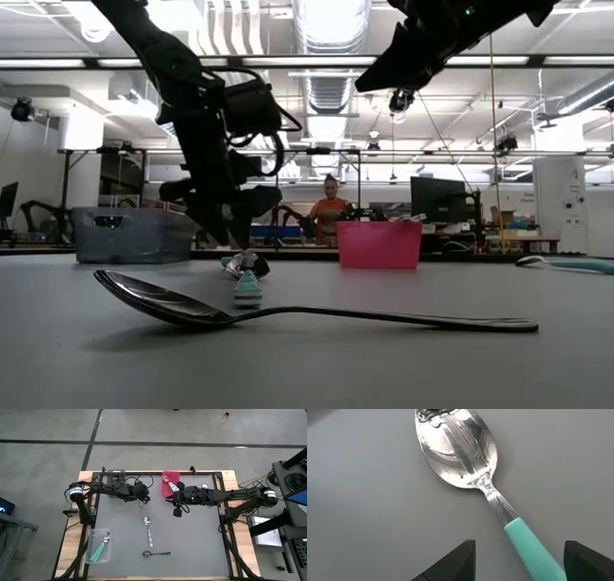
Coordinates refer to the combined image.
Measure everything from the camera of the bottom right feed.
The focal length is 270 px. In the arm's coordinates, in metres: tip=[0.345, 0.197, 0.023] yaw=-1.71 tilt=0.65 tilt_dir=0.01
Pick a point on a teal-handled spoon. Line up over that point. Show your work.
Teal-handled spoon: pixel (540, 563)
Going straight down, the gripper lands at: (522, 554)
Error right in the image ≈ 0.008 m
Error up in the image ≈ -0.004 m
Image right, in the arm's axes = (cos(yaw), sin(yaw)) = (cos(-1.71), sin(-1.71)) = (-0.139, -0.990)
Image up, in the arm's axes = (-sin(yaw), cos(yaw)) = (0.990, -0.139)
Move = error right · image right + error up · image up = 0.008 · (-0.139, -0.990) + (-0.004) · (0.990, -0.139) = (-0.005, -0.007) m
Goal = tip + move = (0.345, 0.197) + (-0.005, -0.007) = (0.340, 0.190) m
Length of the move = √((-0.005)² + (-0.007)²) = 0.009 m
Lined up before the move (within 0.02 m)? 0.009 < 0.02, so yes
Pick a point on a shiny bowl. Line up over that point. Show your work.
Shiny bowl: pixel (455, 436)
Going straight down, the gripper lands at: (522, 554)
Error right in the image ≈ -0.034 m
Error up in the image ≈ 0.064 m
Image right, in the arm's axes = (cos(yaw), sin(yaw)) = (cos(-1.71), sin(-1.71)) = (-0.139, -0.990)
Image up, in the arm's axes = (-sin(yaw), cos(yaw)) = (0.990, -0.139)
Move = error right · image right + error up · image up = -0.034 · (-0.139, -0.990) + 0.064 · (0.990, -0.139) = (0.068, 0.025) m
Goal = tip + move = (0.345, 0.197) + (0.068, 0.025) = (0.413, 0.222) m
Length of the move = √(0.068² + 0.025²) = 0.072 m
Lined up before the move (within 0.02 m)? 0.072 ≥ 0.02, so no
